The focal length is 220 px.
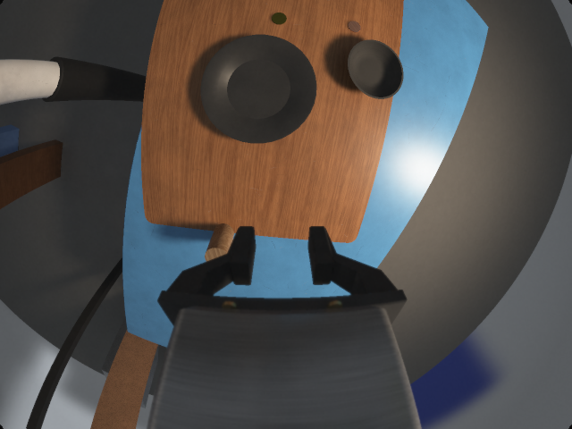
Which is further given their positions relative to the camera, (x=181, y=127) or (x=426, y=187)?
(x=426, y=187)

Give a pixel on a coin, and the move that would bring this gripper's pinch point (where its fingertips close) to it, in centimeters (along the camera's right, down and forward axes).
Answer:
(279, 18), offset (-0.7, -29.6, 11.2)

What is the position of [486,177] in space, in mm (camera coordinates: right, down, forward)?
(1653, -305, 1267)

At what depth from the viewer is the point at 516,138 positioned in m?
1.14

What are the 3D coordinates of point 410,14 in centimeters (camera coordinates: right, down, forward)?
(21.9, -35.0, 22.8)

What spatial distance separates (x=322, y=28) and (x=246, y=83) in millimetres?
146

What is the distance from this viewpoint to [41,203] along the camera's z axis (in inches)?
38.20

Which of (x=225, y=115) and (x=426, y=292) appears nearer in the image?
(x=225, y=115)

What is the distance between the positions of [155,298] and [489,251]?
2809mm

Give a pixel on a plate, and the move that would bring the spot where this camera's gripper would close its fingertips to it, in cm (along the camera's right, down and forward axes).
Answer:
(258,88), offset (-3.6, -18.9, 15.6)

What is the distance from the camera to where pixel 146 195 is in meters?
0.32

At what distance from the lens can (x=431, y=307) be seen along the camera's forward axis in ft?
6.06

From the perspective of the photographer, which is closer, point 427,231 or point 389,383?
point 389,383

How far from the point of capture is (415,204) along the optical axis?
38.3cm

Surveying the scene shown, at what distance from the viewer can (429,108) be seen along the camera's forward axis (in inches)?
12.03

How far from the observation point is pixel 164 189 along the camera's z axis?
323mm

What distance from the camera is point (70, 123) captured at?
817 mm

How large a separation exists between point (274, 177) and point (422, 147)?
0.27m

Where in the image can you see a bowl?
(375, 69)

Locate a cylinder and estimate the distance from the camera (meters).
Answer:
[220, 241], 0.308 meters

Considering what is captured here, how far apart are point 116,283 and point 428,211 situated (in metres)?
2.41
